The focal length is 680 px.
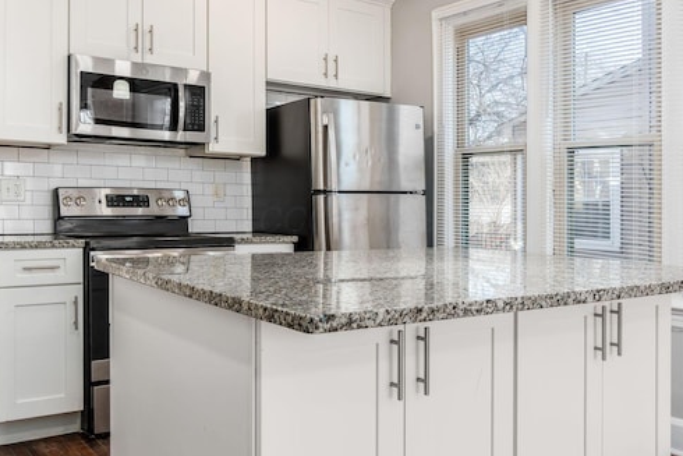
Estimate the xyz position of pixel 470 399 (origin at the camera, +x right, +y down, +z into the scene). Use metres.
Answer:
(0.28, 0.37, 1.50)

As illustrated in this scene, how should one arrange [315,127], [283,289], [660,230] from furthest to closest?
1. [315,127]
2. [660,230]
3. [283,289]

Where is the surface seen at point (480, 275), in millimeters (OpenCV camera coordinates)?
(335, 114, 1653)

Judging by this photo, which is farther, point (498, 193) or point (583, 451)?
point (498, 193)

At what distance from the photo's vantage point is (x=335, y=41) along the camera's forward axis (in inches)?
161

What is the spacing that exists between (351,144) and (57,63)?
4.85 ft

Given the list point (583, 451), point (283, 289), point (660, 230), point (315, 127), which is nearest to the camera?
point (283, 289)

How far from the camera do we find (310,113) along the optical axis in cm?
356

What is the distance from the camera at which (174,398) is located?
1.59 metres

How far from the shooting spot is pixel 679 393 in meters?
2.95

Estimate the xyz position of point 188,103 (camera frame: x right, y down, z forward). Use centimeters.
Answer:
(-78, -64, 351)

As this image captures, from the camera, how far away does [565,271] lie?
1770 millimetres

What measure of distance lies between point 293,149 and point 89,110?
41.4 inches

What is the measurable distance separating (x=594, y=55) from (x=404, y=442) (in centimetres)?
248

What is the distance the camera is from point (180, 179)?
12.8 feet

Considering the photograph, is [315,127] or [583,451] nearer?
[583,451]

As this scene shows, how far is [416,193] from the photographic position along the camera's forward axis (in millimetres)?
3880

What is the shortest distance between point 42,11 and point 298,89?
5.03 ft

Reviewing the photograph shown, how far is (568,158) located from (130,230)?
228 cm

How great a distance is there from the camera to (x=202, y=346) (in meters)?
1.44

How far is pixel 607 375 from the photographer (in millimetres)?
1776

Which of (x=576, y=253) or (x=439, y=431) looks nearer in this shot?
(x=439, y=431)

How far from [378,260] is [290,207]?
69.4 inches
